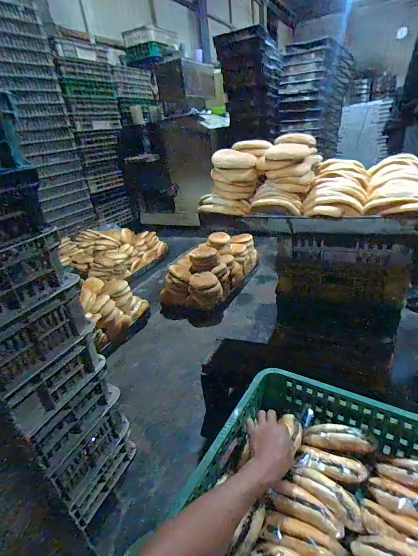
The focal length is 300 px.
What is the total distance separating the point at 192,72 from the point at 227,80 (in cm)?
28.6

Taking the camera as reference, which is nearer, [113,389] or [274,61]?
[113,389]

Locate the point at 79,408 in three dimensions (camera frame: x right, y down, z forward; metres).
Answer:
(-0.335, 0.338, 0.772)

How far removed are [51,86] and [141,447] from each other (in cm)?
259.2

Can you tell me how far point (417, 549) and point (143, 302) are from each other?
1419mm

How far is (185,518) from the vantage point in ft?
1.347

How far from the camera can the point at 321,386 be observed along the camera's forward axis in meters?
0.715

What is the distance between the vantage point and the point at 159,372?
143.5cm

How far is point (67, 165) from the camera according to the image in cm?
224.4

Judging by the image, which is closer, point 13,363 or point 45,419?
point 13,363

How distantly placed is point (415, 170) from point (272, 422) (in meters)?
0.811

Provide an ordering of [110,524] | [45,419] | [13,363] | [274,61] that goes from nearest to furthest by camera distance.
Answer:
[13,363], [45,419], [110,524], [274,61]

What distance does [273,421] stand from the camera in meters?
0.612

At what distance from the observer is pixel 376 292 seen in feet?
3.046

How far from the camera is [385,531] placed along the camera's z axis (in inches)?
19.59

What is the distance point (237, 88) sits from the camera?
2.417 metres

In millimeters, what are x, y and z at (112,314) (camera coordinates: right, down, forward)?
(-481, 181, 1498)

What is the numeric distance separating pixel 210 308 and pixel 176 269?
0.999 ft

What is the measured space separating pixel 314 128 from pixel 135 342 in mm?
2089

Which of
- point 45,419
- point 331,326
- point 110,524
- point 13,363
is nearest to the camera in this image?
point 13,363

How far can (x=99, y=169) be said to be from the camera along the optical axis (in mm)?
2592

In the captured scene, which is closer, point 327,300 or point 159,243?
point 327,300

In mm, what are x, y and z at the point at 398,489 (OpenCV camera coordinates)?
(359, 401, 567)
